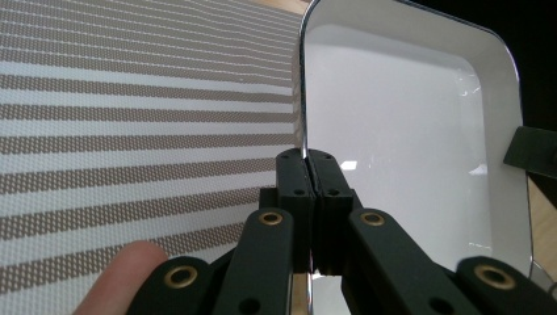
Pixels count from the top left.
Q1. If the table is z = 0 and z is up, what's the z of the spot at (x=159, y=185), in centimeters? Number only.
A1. 0.0

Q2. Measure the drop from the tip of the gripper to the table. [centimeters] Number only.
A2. 7.8

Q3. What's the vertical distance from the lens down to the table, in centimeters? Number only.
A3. 16.0

